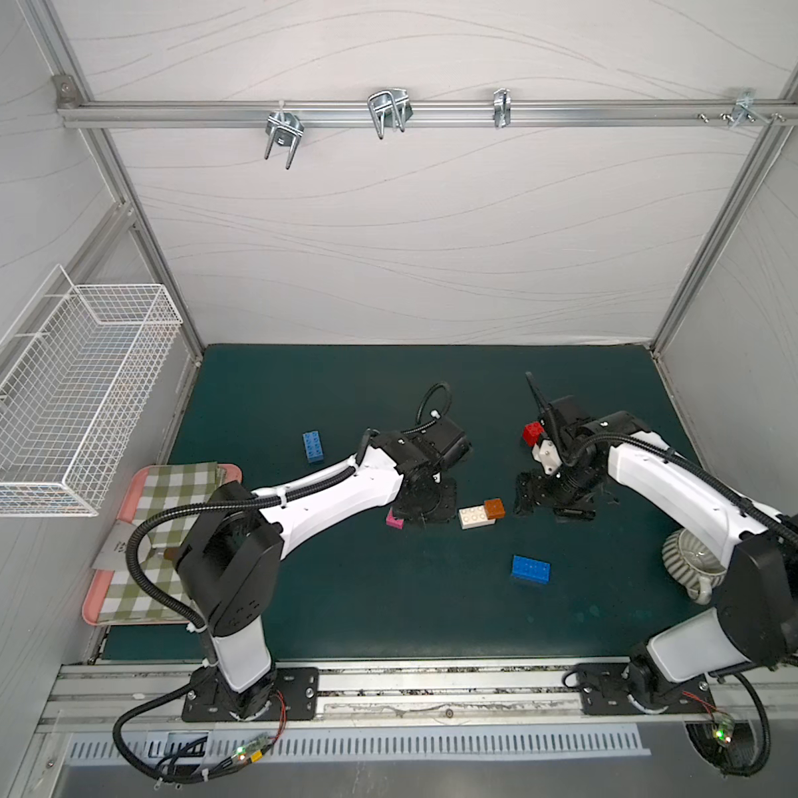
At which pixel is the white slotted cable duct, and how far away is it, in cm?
(604, 739), 71.8 cm
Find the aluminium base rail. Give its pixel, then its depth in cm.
(452, 690), 76.3 cm
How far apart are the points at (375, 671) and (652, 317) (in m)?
1.01
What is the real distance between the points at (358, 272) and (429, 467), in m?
0.63
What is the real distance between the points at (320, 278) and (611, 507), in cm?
77.8
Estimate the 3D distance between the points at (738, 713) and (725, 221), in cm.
88.7
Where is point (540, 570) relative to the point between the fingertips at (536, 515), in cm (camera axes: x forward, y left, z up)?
1.2, -1.1, -10.1
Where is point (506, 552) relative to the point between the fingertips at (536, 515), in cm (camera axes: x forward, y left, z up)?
5.3, 4.2, -8.2
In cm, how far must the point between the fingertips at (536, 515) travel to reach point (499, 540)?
11.0
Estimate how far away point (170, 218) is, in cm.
98.8
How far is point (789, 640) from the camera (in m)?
0.44
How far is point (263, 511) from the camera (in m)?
0.48
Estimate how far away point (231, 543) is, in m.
0.51
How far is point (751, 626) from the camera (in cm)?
45.9
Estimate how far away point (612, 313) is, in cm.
120.1
